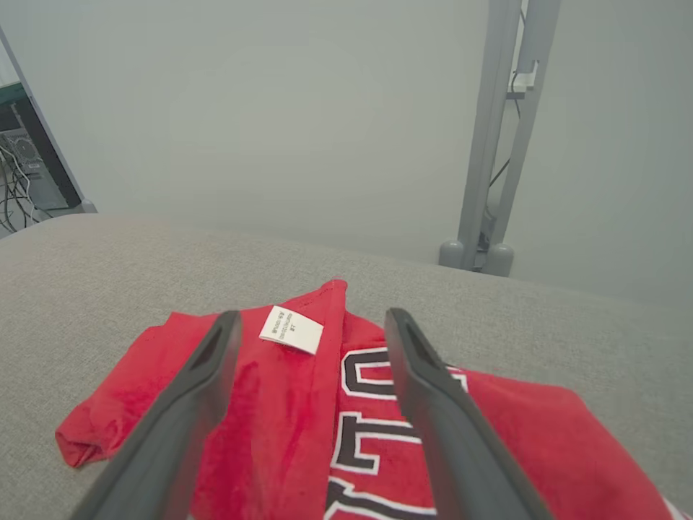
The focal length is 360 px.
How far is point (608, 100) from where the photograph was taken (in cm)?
46.7

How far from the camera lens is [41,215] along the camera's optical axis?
4.617ft

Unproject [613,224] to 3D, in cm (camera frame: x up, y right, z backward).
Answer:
(4.9, 37.3, -53.7)

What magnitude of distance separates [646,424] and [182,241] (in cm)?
44.8

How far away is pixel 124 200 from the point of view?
0.88 metres

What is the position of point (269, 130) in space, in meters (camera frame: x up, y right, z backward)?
(0.228, -0.137, -0.636)

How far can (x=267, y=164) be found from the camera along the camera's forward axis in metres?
0.67

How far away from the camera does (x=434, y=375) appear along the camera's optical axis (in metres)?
0.08

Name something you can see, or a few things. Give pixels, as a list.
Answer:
- tag [290, 329]
- garment [294, 404]

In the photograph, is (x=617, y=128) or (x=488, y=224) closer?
(x=617, y=128)

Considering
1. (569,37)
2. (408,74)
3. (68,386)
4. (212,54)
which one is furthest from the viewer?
(212,54)

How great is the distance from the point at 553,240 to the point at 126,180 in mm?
907

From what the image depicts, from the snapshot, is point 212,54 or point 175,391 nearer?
point 175,391

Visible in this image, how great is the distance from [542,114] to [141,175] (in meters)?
0.80

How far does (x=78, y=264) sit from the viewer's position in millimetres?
383

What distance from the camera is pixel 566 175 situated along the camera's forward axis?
52.7 cm

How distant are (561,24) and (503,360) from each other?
41.7 cm

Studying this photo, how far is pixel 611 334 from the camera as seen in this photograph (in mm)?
271
